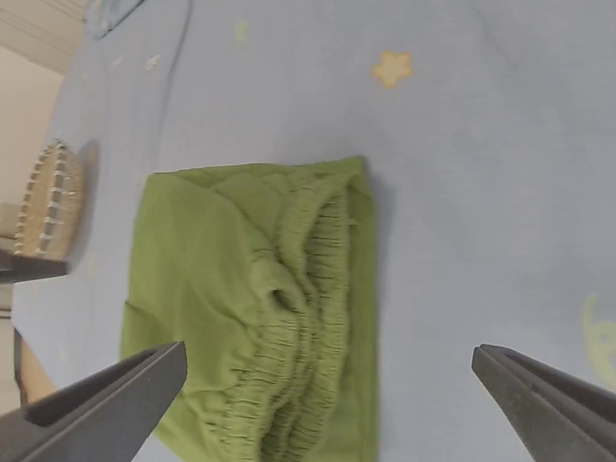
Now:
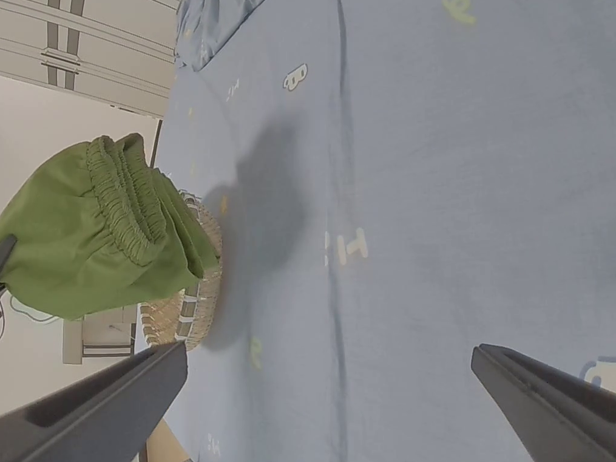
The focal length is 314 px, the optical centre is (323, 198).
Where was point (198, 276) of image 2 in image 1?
[59, 206]
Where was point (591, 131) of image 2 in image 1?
[265, 115]
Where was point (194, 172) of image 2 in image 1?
[77, 127]
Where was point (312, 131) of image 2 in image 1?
[148, 104]
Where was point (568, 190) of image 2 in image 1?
[244, 149]
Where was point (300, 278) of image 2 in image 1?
[122, 206]
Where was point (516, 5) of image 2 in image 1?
[265, 33]
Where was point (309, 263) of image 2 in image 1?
[128, 195]
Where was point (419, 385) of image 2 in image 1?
hidden
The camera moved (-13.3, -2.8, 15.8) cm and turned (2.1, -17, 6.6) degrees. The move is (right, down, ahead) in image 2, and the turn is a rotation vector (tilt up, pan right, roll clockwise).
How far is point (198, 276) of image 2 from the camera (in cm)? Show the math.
Match in image 1: (59, 206)
Lens distortion: too large to triangulate
Depth by eye ≈ 36.0 cm
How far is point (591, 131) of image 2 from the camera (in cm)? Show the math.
Match in image 1: (265, 115)
Lens distortion: too large to triangulate
Depth by eye ≈ 14.8 cm
